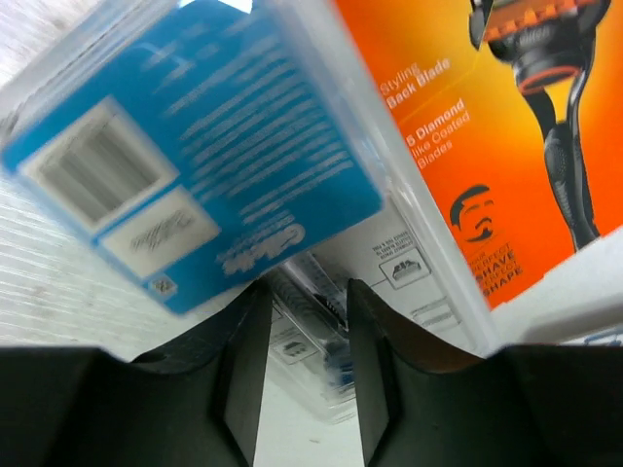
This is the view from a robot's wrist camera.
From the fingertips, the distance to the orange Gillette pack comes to 9.5 cm.
